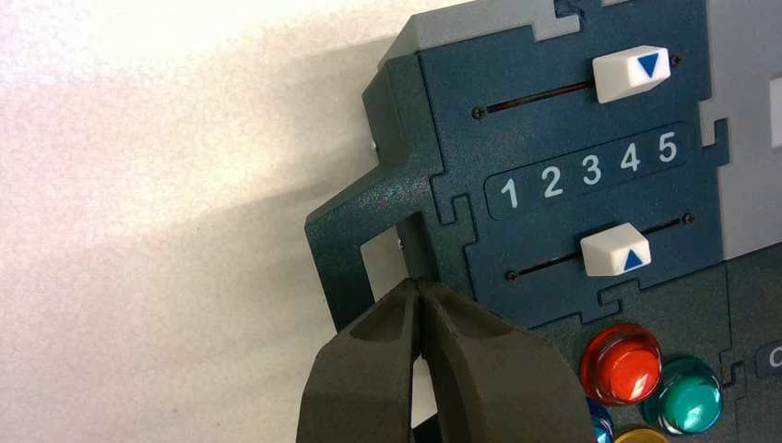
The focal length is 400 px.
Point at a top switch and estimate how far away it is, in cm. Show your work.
Location: (631, 69)
Opposite edges: (626, 50), (637, 93)
Size in the image = √((637 − 626)² + (93 − 50)²) = 44 px
Real size ≈ 1.3 cm
Depth = focal length × real size / size in the image = 400 × 1.3 / 44 = 11.8 cm
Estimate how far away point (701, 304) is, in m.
0.153
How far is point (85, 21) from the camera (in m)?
0.176
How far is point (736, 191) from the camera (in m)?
0.147
